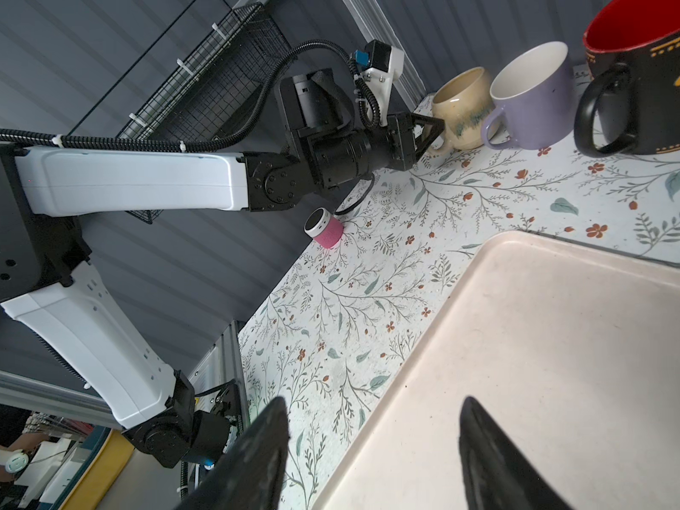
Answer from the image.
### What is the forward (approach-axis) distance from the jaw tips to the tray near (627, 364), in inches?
3.6 in

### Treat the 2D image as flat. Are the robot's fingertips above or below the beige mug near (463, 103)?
below

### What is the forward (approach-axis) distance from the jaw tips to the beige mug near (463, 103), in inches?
14.8 in

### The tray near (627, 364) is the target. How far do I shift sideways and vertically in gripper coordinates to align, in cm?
18.3 cm to the right / 7.5 cm down

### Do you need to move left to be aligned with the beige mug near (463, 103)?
no

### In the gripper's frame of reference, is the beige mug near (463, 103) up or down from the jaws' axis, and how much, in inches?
3.2 in up

